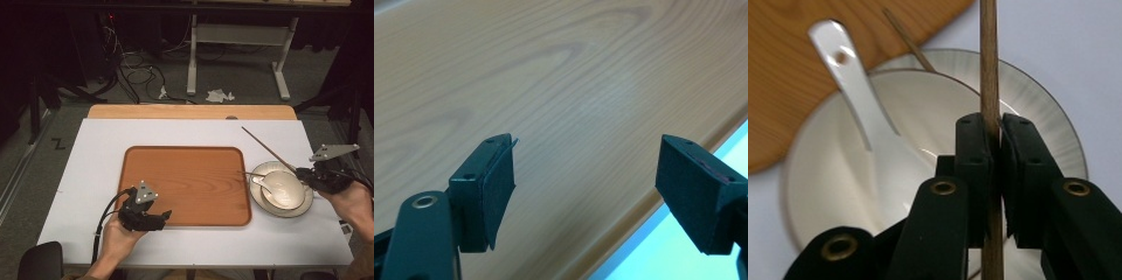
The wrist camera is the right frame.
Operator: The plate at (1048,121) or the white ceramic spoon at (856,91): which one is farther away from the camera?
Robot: From the camera's viewpoint, the farther of the plate at (1048,121) and the white ceramic spoon at (856,91) is the plate.
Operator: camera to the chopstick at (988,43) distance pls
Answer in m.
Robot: From where the picture was taken, the chopstick at (988,43) is about 0.114m away.
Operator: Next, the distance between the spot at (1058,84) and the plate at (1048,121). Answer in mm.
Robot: Measured point to point, the spot at (1058,84) and the plate at (1048,121) are 56mm apart.
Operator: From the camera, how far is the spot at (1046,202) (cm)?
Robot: Measured from the camera, the spot at (1046,202) is 7.5cm away.
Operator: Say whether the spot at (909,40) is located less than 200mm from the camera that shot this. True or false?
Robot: False.
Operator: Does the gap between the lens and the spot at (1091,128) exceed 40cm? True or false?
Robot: False.
